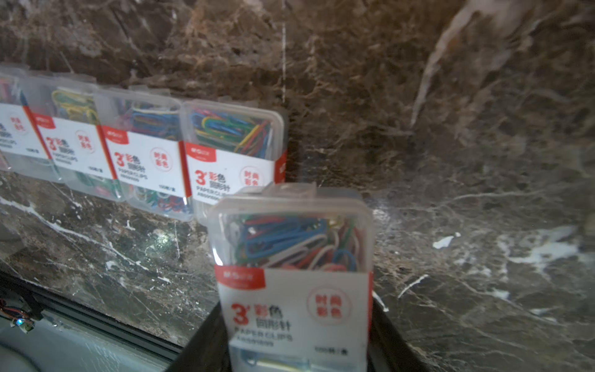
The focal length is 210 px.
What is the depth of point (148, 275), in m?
0.221
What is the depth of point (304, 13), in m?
0.092
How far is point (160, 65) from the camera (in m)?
0.119
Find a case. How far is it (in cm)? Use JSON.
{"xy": [220, 126], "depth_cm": 9.9}
